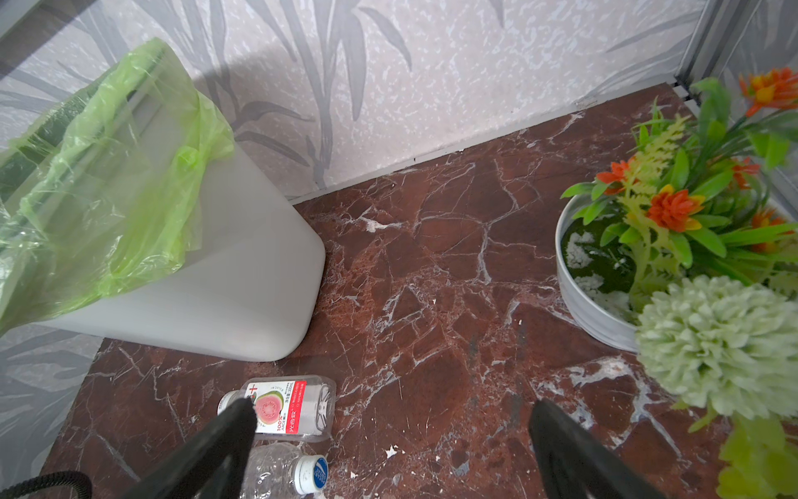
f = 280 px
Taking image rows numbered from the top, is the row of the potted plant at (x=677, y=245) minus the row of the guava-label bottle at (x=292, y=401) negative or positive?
negative
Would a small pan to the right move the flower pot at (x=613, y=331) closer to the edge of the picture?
no
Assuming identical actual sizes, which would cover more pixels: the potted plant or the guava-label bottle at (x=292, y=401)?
the potted plant
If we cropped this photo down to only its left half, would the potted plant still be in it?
no
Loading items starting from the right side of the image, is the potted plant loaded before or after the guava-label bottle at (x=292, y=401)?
before
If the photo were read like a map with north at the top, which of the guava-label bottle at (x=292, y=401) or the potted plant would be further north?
the potted plant
